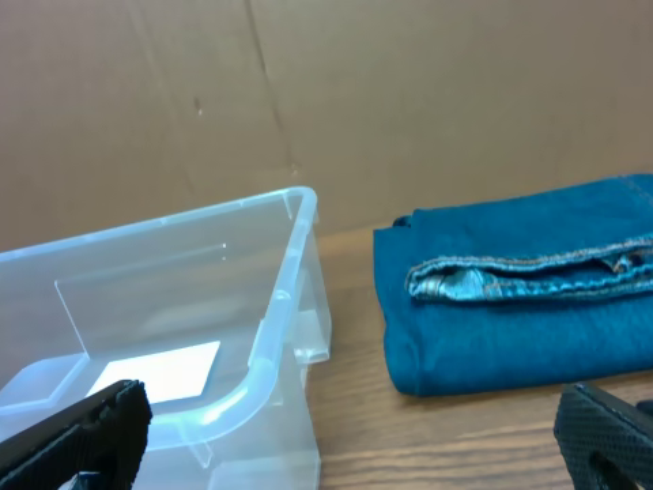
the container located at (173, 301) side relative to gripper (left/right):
left
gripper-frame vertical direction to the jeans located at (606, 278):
down
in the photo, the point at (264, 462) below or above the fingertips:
below
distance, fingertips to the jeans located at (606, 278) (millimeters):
298
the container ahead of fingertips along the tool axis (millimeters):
321
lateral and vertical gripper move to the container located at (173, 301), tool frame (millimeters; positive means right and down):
[-190, 176]
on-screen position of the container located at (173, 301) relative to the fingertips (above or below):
above
